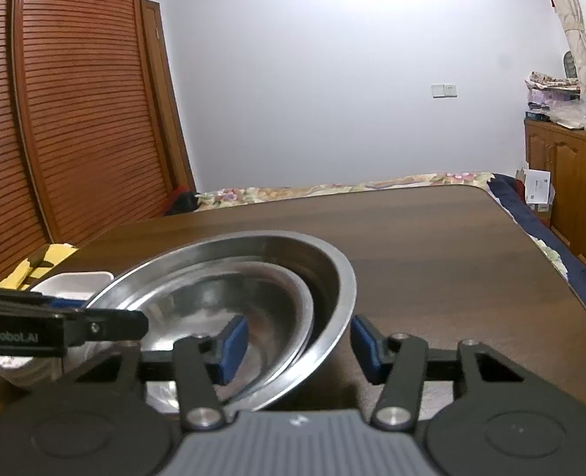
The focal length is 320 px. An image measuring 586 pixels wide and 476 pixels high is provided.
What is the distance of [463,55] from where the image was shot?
159.5 cm

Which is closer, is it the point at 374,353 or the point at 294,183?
the point at 374,353

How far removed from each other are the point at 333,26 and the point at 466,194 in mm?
1882

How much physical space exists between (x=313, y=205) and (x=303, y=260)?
26.4 centimetres

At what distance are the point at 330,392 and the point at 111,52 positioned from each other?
1414 mm

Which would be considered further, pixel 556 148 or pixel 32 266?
pixel 556 148

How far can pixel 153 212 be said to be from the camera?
51.77 inches

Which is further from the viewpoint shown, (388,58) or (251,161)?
(251,161)

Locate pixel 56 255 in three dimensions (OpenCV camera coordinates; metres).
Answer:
(-0.644, 0.042, 0.706)

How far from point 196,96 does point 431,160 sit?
1713mm

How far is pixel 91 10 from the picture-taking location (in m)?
0.841

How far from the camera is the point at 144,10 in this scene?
43.75 inches

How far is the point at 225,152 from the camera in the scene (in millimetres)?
2276

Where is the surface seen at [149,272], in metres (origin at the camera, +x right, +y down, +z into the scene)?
(-0.095, 0.023, 0.199)

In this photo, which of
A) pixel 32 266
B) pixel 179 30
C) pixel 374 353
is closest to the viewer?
pixel 374 353

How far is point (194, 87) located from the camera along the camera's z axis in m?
2.118

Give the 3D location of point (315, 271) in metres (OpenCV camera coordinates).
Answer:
(0.012, 0.018, 0.173)

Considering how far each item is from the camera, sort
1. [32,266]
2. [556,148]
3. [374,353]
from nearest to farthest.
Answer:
1. [374,353]
2. [32,266]
3. [556,148]

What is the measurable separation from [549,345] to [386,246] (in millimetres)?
176

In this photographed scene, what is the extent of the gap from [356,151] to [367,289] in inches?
76.51

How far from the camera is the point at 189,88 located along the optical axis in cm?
213.1

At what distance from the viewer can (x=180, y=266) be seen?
0.679 feet

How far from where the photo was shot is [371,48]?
5.714ft
